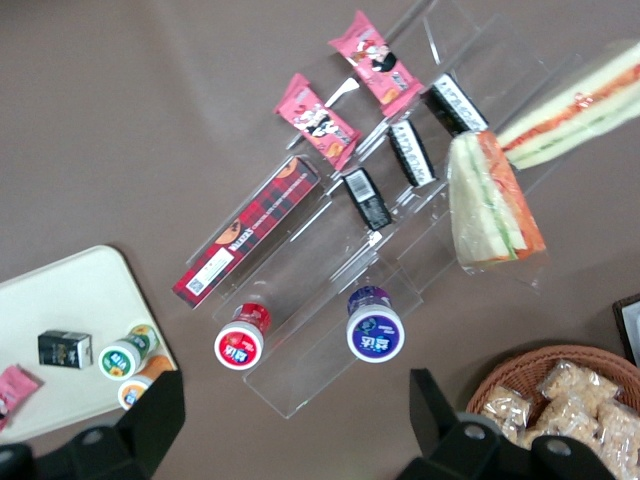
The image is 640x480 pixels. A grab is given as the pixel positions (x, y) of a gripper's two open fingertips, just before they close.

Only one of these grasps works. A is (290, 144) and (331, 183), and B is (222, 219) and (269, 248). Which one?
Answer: B

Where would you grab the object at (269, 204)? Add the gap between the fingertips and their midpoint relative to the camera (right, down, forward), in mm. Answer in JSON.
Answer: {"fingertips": [[231, 215], [265, 248]], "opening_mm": 62, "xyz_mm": [-100, -12, 509]}

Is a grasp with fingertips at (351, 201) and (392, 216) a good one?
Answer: No

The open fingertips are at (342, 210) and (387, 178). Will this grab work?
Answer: Yes

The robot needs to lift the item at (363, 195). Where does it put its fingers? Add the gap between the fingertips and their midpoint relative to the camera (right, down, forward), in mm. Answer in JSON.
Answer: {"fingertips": [[346, 207], [385, 185]], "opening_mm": 52, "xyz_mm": [49, -52, 458]}

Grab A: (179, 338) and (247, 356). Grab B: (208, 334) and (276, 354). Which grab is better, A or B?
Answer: B

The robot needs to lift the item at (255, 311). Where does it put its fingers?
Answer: [[217, 323], [271, 351]]

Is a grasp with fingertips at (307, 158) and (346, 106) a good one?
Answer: No

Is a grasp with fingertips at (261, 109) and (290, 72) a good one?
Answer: No

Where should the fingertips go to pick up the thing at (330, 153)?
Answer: [[300, 139], [327, 101]]

